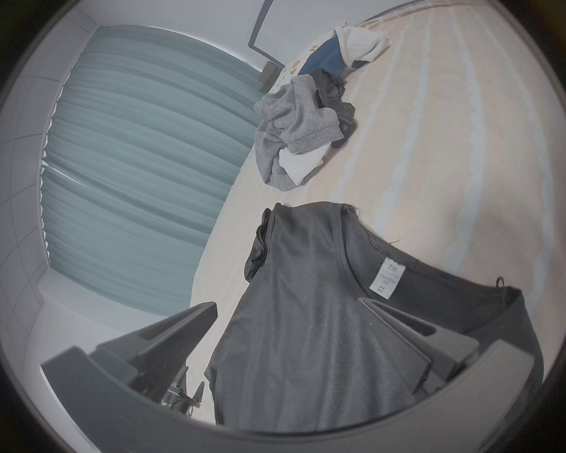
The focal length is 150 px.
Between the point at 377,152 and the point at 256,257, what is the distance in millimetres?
251

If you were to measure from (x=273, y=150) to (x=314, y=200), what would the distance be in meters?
0.155

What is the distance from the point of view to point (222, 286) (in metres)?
0.461

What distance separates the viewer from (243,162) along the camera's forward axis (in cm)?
135.5

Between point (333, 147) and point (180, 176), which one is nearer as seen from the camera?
point (333, 147)

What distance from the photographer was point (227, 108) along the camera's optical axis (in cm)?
110.8

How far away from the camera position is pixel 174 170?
45.48 inches

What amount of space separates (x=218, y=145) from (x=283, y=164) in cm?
125.1

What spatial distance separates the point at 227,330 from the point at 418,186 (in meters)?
0.438

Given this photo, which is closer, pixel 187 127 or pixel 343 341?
pixel 343 341

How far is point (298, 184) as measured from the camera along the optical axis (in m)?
0.267

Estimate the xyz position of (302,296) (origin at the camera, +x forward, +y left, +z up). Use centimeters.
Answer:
(17.4, -2.5, -8.5)

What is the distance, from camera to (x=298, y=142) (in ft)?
0.704

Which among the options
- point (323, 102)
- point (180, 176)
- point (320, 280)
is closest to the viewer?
point (320, 280)

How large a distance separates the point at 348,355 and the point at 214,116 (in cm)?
160.5

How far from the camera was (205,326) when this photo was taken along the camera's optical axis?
74 millimetres

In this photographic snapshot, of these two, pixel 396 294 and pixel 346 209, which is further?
pixel 346 209

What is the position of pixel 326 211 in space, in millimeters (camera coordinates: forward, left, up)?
(189, -56, 19)

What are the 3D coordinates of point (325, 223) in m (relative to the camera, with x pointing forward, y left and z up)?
(0.183, -0.053, 0.003)

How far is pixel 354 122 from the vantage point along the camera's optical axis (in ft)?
0.651

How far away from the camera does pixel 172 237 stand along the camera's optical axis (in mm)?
1389

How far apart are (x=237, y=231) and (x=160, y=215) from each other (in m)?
1.283

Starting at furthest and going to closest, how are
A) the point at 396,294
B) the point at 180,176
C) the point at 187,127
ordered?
the point at 180,176 > the point at 187,127 > the point at 396,294
